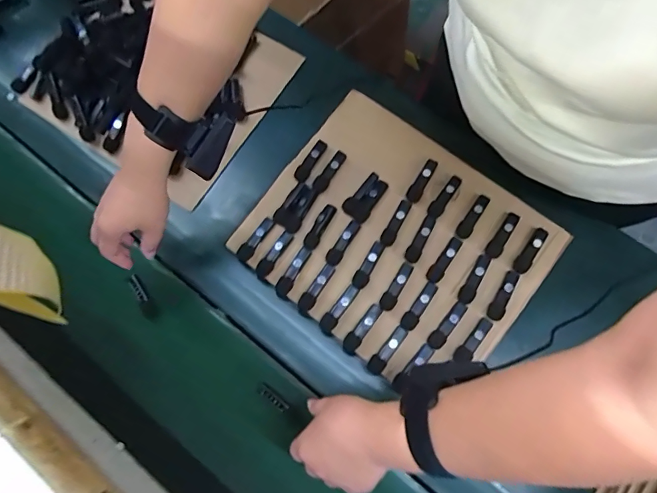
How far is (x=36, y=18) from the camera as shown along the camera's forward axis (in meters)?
0.763

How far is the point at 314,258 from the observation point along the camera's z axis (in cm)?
56.9

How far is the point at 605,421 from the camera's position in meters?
0.236

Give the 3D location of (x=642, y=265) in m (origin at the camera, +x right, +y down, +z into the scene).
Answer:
(0.387, 0.023, 0.544)

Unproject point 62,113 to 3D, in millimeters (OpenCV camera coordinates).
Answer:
(-408, -204, 677)

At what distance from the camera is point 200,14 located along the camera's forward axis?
37.0 cm

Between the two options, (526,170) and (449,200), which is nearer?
(526,170)

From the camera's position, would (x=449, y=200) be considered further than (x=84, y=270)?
No

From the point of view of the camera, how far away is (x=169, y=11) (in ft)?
1.235

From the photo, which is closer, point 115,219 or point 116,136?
point 115,219

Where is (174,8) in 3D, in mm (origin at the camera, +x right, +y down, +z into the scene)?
(-130, -201, 372)

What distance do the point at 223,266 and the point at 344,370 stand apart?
8.65 inches

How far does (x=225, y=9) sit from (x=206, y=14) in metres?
0.017

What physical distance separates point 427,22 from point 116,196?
1.344 m

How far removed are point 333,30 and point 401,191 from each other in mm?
463

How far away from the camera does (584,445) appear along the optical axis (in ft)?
0.797

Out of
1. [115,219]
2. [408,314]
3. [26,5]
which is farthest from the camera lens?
[26,5]

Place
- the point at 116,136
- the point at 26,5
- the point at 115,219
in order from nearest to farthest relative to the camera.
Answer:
1. the point at 115,219
2. the point at 116,136
3. the point at 26,5

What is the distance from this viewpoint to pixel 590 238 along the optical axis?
57.4 cm

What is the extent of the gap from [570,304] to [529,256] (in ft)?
0.275

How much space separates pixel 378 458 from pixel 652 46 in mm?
329

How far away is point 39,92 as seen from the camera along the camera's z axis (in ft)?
2.229

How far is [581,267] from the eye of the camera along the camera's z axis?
1.862 feet
